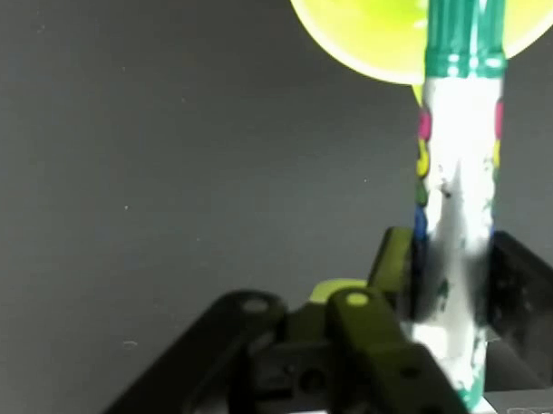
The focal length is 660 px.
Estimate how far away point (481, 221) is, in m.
0.154
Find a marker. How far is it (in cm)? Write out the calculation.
Pixel: (458, 143)
Edges: (418, 152), (498, 157)
Size in pixels = √((498 − 418)² + (157 − 152)²) = 80 px
Actual size ≈ 1.8 cm
Depth = focal length × actual size ÷ size in pixels = 660 × 1.8 ÷ 80 = 14.8 cm
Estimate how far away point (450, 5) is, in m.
0.146
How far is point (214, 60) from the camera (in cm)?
29.7
